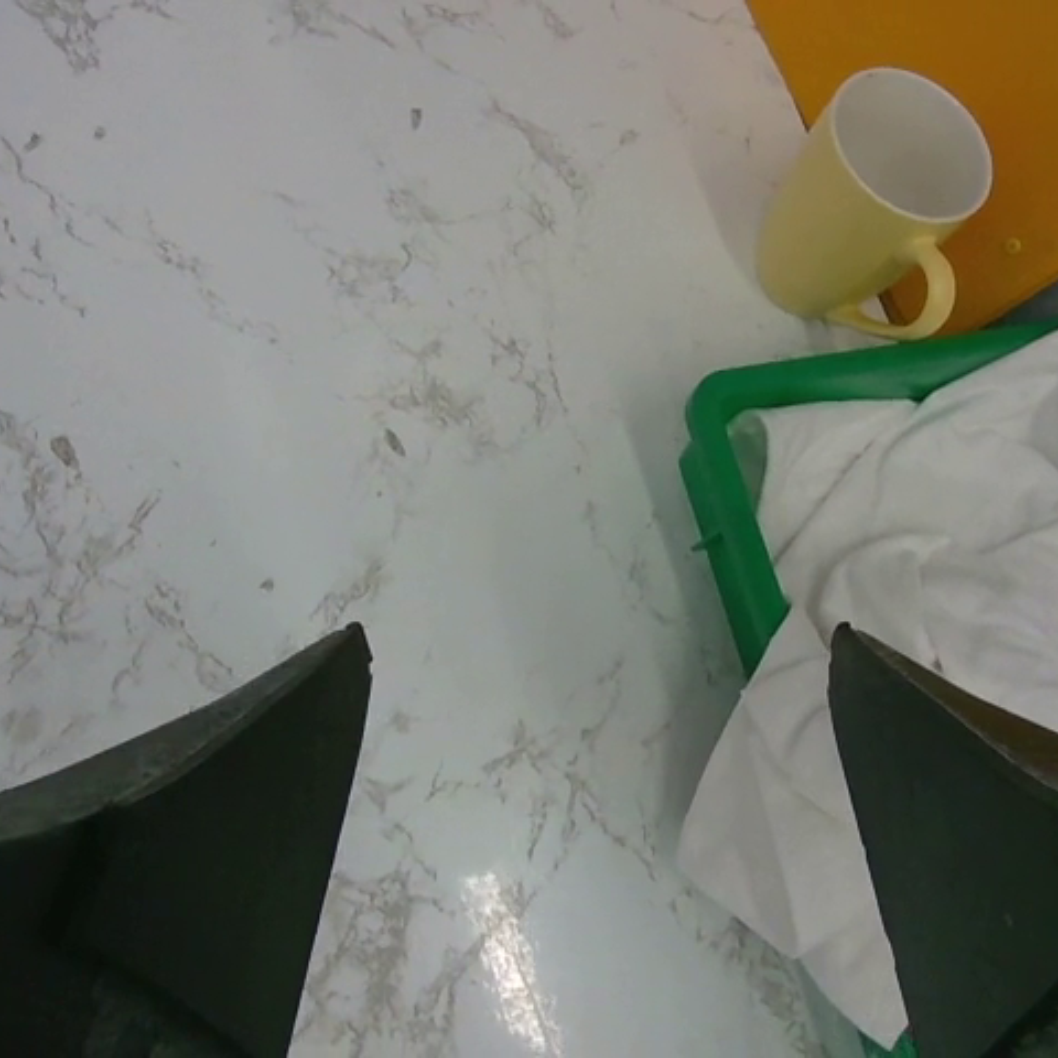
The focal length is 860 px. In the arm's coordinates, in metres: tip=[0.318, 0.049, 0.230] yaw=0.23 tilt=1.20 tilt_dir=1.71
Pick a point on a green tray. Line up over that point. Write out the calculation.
Green tray: pixel (721, 472)
Spot straight below the gripper: (471, 749)
Gap right in the image ≈ 0.089 m
Gap up in the image ≈ 0.105 m
Image right, in the arm's axes = (cos(yaw), sin(yaw)) = (cos(0.23), sin(0.23)) = (0.974, 0.228)
Image up, in the arm's axes = (-sin(yaw), cos(yaw)) = (-0.228, 0.974)
Move = gap right · image right + gap up · image up = 0.089 · (0.974, 0.228) + 0.105 · (-0.228, 0.974) = (0.063, 0.123) m
Goal = tip + move = (0.318, 0.049) + (0.063, 0.123) = (0.381, 0.172) m
Length of the move = √(0.063² + 0.123²) = 0.138 m
Lined up before the move (within 0.02 m)? 0.138 ≥ 0.02, so no
